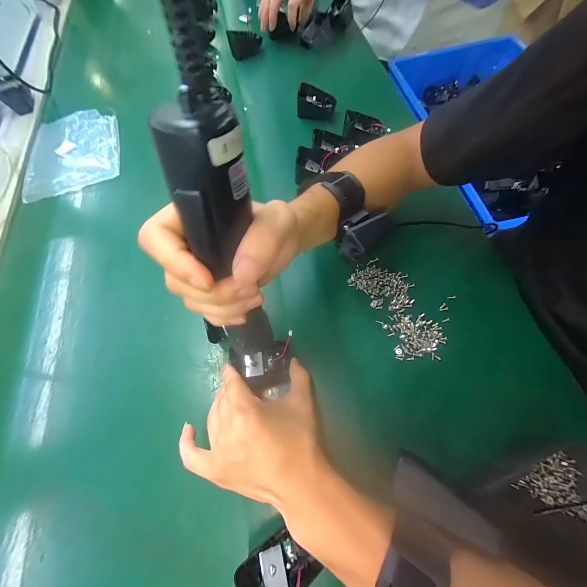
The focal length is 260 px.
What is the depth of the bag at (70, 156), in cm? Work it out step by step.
Opposite edges: (27, 162), (120, 162)
Real span ≈ 16.5 cm
Span in pixels = 120 − 27 = 93 px
Distance from the camera = focal length × real span ÷ span in pixels = 260 × 16.5 ÷ 93 = 46.1 cm
